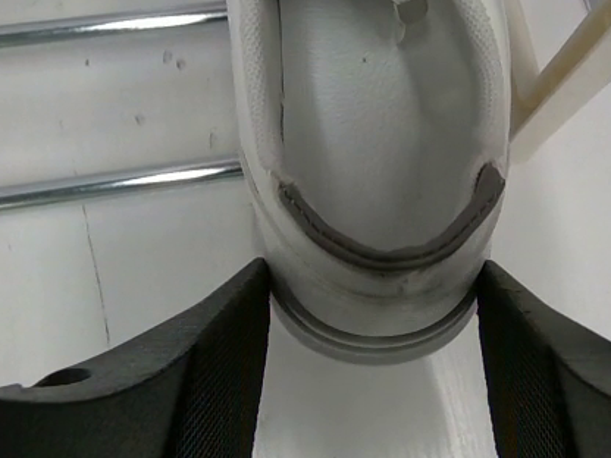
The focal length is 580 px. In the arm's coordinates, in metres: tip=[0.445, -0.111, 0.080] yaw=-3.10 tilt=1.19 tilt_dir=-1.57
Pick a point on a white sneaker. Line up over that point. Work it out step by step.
White sneaker: pixel (367, 19)
Where the gripper would land: (378, 271)
Offset right in the image: about -0.005 m
Offset up in the image: about 0.058 m
Image right, in the arm's axes = (cos(yaw), sin(yaw)) = (cos(-3.10), sin(-3.10)) = (-0.999, -0.042)
Image up, in the arm's axes = (-sin(yaw), cos(yaw)) = (0.042, -0.999)
Move = offset right * image right + offset up * image up = -0.005 * (-0.999, -0.042) + 0.058 * (0.042, -0.999) = (0.007, -0.058) m
Target = tip + move = (0.445, -0.111) + (0.007, -0.058) = (0.452, -0.169) m
Length of the move = sqrt(0.007^2 + (-0.058)^2) = 0.058 m
Lined up already (within 0.02 m)? 0.058 >= 0.02, so no
